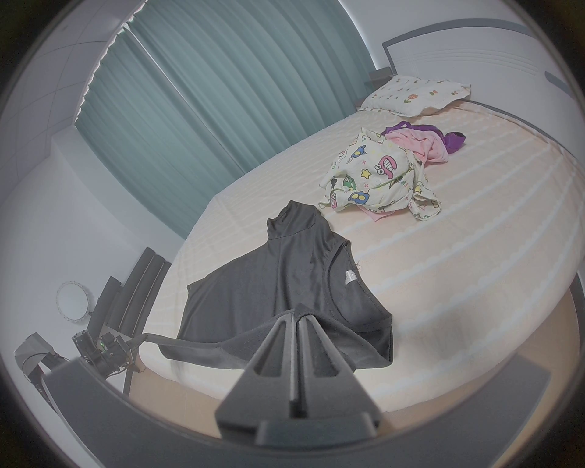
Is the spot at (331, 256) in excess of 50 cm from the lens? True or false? false
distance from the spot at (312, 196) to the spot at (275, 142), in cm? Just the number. 124.4
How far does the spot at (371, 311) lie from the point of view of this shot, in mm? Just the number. 219
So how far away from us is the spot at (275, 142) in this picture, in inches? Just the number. 56.8
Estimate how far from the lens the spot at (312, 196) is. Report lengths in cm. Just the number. 51.7
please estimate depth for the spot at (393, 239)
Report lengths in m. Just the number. 0.278
